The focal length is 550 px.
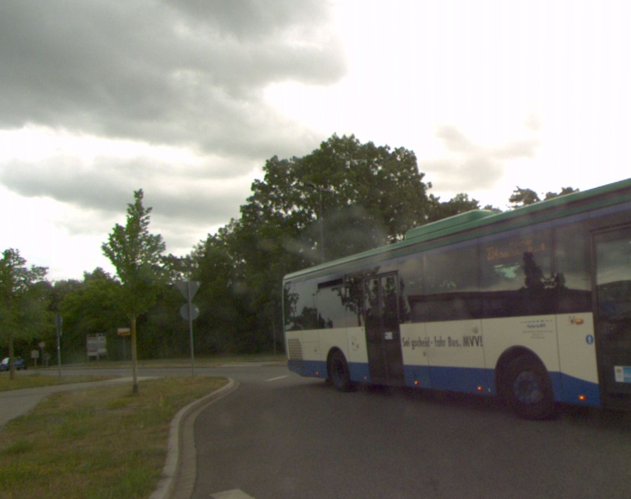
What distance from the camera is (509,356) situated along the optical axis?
717 centimetres

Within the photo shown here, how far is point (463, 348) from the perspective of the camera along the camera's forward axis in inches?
314

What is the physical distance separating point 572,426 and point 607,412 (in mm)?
1421

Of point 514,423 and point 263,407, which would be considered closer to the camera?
point 514,423

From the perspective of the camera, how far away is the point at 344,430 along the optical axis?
28.3 ft

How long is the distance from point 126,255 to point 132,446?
7.80m

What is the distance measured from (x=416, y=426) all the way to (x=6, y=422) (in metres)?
9.16

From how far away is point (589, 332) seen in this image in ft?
18.7

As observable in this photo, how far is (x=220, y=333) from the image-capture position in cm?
5182

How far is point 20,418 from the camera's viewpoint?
1374cm

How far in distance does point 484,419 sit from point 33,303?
27.1 meters

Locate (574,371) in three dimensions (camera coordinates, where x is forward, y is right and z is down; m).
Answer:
(5.98, 3.09, 1.43)

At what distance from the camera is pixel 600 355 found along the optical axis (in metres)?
6.64

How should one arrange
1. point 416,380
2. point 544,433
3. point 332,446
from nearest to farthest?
point 544,433, point 332,446, point 416,380

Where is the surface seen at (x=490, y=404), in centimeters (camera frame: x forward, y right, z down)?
(757, 252, 225)

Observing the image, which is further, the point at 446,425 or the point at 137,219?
the point at 137,219

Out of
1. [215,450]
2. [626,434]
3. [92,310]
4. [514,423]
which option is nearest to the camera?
[626,434]

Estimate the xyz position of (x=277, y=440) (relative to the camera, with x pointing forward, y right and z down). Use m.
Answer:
(8.39, -0.51, 2.82)

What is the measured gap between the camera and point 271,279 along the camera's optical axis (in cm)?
4015

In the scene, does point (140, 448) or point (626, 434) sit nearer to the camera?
point (626, 434)

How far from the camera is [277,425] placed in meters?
9.74

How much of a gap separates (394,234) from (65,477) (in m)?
42.5

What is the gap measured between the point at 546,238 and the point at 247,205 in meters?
41.5
